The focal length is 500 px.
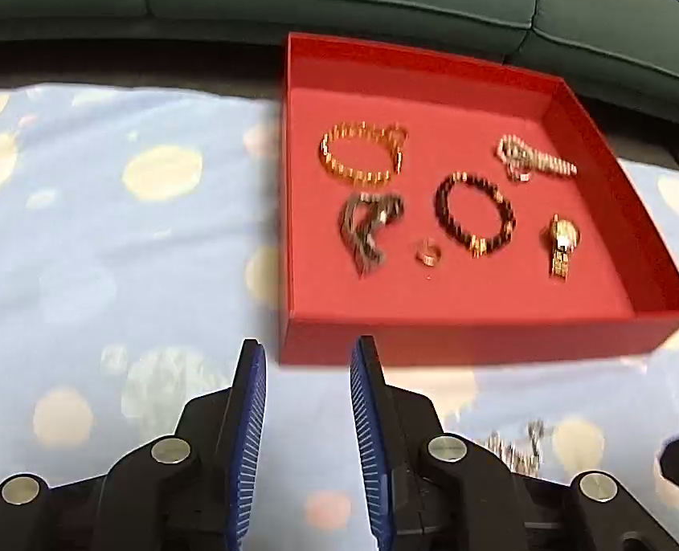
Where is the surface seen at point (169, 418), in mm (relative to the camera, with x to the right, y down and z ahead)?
(-76, 66, 211)

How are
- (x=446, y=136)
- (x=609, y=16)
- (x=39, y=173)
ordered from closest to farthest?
1. (x=39, y=173)
2. (x=446, y=136)
3. (x=609, y=16)

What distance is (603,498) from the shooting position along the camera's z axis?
6.5 cm

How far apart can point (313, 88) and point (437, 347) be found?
0.24 m

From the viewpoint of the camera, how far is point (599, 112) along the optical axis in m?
1.25

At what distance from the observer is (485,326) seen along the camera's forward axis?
215 mm

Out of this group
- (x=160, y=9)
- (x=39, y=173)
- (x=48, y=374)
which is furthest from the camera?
(x=160, y=9)

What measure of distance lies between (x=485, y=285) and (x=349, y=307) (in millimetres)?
87

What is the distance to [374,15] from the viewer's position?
763 mm

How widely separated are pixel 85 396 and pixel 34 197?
13.9 cm

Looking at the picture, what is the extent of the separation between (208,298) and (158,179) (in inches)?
3.73

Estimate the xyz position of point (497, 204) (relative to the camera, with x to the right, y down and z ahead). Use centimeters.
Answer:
(11.1, -4.8, 33.5)

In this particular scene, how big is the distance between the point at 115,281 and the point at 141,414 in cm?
7.6

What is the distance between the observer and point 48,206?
0.26 m

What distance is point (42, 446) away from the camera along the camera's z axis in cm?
18.7

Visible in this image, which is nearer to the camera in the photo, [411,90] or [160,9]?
[411,90]

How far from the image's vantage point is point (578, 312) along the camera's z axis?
29.2 centimetres

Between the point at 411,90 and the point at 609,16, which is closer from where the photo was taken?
the point at 411,90

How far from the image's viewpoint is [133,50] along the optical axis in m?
1.04

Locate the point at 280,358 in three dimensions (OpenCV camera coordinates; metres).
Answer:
(-0.027, 0.039, 0.229)

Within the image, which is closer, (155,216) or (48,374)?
(48,374)

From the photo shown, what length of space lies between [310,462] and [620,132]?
1367mm

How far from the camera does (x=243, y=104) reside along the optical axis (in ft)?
1.16
